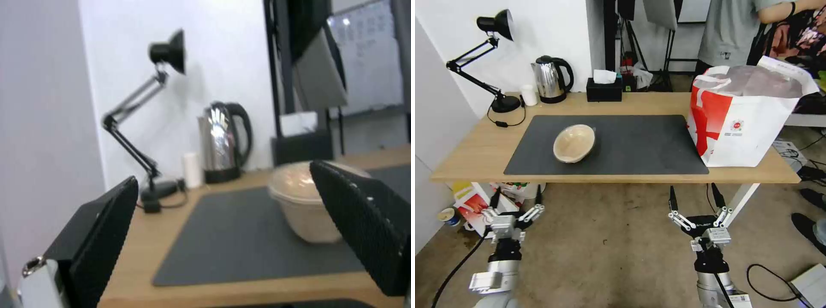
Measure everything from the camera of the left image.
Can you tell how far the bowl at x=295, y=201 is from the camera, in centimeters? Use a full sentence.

Relative to the camera, the bowl at x=295, y=201 sits at a depth of 27.7 cm.

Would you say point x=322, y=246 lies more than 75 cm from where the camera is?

Nope

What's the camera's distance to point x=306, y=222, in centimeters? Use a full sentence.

The estimated depth of point x=306, y=222 from the camera is 29.3 cm.

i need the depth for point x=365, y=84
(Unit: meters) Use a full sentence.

From where the picture was taken, point x=365, y=84 is about 2.574 m away.

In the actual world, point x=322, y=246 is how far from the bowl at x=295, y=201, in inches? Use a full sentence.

The vector from point x=322, y=246 to the bowl at x=295, y=201 has a length of 3.1 in.

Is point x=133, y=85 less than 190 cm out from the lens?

Yep

